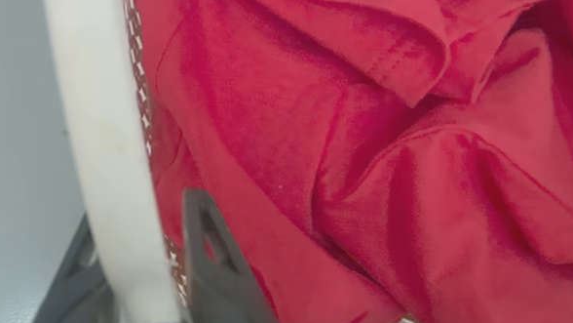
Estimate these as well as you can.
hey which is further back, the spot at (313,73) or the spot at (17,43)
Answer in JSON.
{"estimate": "spot at (17,43)"}
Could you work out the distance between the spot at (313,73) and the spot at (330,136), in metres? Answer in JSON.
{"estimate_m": 0.023}
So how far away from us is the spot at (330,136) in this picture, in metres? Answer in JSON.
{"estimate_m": 0.180}
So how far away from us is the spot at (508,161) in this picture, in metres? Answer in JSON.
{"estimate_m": 0.169}
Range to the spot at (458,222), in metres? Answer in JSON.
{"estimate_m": 0.170}
